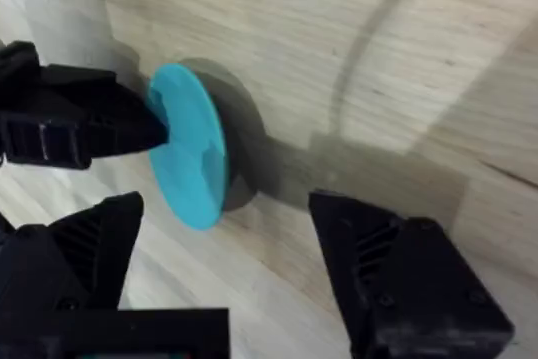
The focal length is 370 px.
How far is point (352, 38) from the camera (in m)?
0.18
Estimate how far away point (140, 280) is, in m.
0.41
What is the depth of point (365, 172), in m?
0.20
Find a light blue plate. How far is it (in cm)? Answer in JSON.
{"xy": [189, 160], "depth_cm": 26.3}
